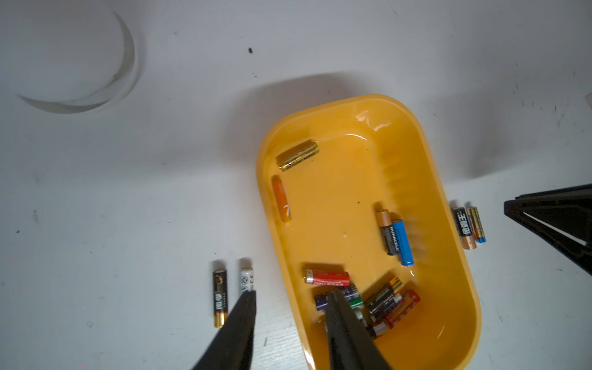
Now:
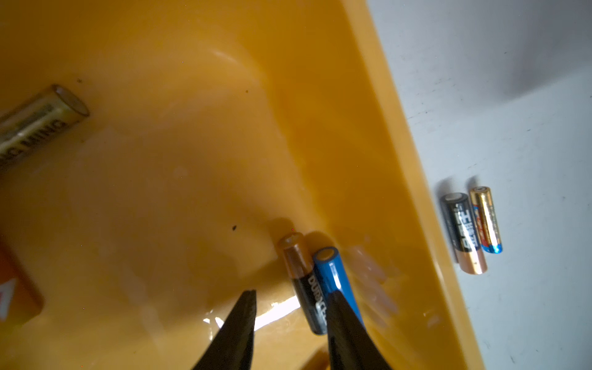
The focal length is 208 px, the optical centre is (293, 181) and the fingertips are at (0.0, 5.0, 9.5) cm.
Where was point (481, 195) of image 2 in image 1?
[472, 210]
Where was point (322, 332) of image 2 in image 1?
[392, 254]
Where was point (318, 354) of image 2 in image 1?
[388, 273]
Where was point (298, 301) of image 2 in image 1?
[381, 236]
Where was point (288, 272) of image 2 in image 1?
[379, 224]
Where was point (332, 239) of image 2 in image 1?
[400, 215]
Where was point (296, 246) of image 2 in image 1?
[383, 212]
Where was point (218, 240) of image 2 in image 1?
[352, 206]
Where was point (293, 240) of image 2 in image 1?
[383, 210]
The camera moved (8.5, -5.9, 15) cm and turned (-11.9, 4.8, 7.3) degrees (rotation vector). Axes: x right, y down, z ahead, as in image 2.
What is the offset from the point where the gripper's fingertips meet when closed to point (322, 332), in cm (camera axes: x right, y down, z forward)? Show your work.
Match in image 1: (392, 254)
Lens distortion: small
Corrected for the turn = (392, 254) rotated by (11.9, -4.8, -7.3) degrees = (373, 196)
Parallax in y = 196 − 332 = -136 px
Pixels from centre = 196 − 181 = 15 px
Depth = (focal length × move down − pixels from centre × move ahead) / parallax = (208 × (-5.9) − 15 × 15) / (-136) = (-1227.2 − 225) / (-136) = -1452.2 / (-136) = 10.7 cm
Right of the camera ≈ 1.5 cm
Down from the camera ≈ 7.3 cm
From the fingertips = (right, down, depth) − fingertips = (1.5, 7.3, 10.7) − (0.0, 5.0, 9.5) = (1.5, 2.3, 1.2) cm
Between the fingers? no
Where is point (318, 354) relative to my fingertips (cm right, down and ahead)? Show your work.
Match in image 1: (388, 273)
Lens distortion: small
Corrected for the turn = (388, 273) rotated by (11.9, -4.8, -7.3) degrees = (370, 213)
Parallax in y = 213 − 354 = -141 px
Pixels from centre = 213 − 181 = 32 px
Depth = (focal length × move down − pixels from centre × move ahead) / parallax = (208 × (-5.9) − 32 × 15) / (-141) = (-1227.2 − 480) / (-141) = -1707.2 / (-141) = 12.1 cm
Right of the camera ≈ 1.5 cm
Down from the camera ≈ 9.5 cm
From the fingertips = (right, down, depth) − fingertips = (1.5, 9.5, 12.1) − (0.0, 5.0, 9.5) = (1.5, 4.5, 2.6) cm
Between the fingers? no
